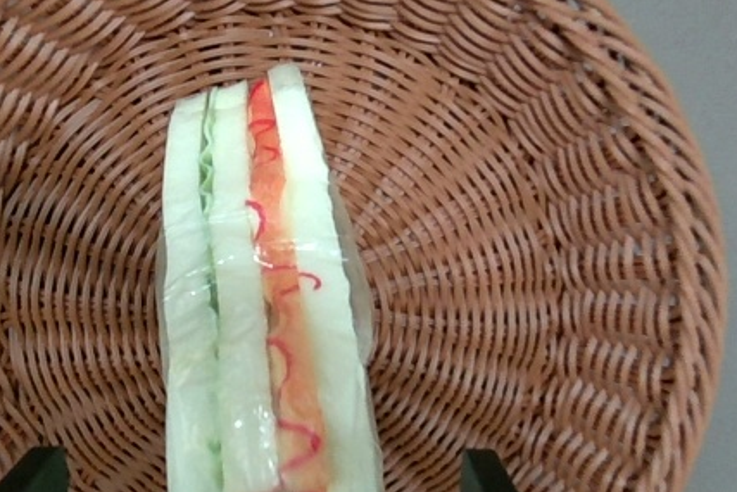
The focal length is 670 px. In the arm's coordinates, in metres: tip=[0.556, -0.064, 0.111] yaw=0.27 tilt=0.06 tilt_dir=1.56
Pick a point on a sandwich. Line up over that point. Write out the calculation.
Sandwich: at (266, 359)
Where the gripper would land: (269, 459)
Error right in the image ≈ 0.000 m
Error up in the image ≈ 0.026 m
Image right, in the arm's axes = (cos(yaw), sin(yaw)) = (cos(0.27), sin(0.27)) = (0.964, 0.267)
Image up, in the arm's axes = (-sin(yaw), cos(yaw)) = (-0.267, 0.964)
Move = error right * image right + error up * image up = 0.000 * (0.964, 0.267) + 0.026 * (-0.267, 0.964) = (-0.007, 0.025) m
Goal = tip + move = (0.556, -0.064) + (-0.007, 0.025) = (0.549, -0.039) m
Length of the move = sqrt((-0.007)^2 + 0.025^2) = 0.026 m
Lined up already (within 0.02 m)? 0.026 >= 0.02, so no
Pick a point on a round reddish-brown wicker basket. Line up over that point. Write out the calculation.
Round reddish-brown wicker basket: at (539, 168)
Where the gripper would land: (269, 459)
Error right in the image ≈ 0.097 m
Error up in the image ≈ 0.070 m
Image right, in the arm's axes = (cos(yaw), sin(yaw)) = (cos(0.27), sin(0.27)) = (0.964, 0.267)
Image up, in the arm's axes = (-sin(yaw), cos(yaw)) = (-0.267, 0.964)
Move = error right * image right + error up * image up = 0.097 * (0.964, 0.267) + 0.070 * (-0.267, 0.964) = (0.075, 0.093) m
Goal = tip + move = (0.556, -0.064) + (0.075, 0.093) = (0.631, 0.029) m
Length of the move = sqrt(0.075^2 + 0.093^2) = 0.119 m
Lined up already (within 0.02 m)? 0.119 >= 0.02, so no
